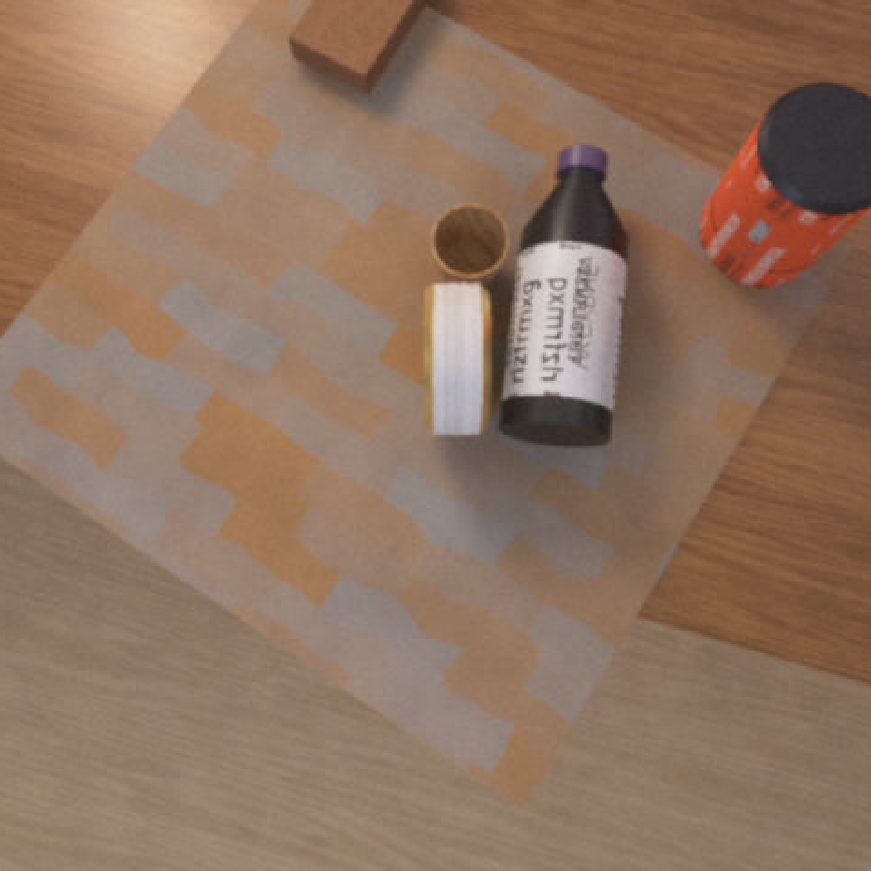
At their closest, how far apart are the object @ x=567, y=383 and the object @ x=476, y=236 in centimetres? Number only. 0.8
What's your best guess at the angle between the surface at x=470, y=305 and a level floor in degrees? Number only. 27
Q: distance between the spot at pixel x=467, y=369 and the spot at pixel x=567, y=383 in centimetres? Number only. 5.7
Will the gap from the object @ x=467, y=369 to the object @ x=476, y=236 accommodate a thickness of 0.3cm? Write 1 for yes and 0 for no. 1
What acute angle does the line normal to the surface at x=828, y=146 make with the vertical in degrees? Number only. 0
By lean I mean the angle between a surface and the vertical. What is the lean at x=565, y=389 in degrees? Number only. 90
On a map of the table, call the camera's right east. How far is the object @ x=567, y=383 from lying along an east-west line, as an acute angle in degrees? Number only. 83
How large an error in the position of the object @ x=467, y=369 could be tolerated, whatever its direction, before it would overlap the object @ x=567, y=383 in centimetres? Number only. 0.7
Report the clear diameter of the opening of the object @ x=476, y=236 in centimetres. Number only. 4.2
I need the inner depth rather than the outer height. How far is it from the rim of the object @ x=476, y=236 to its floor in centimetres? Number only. 4.1
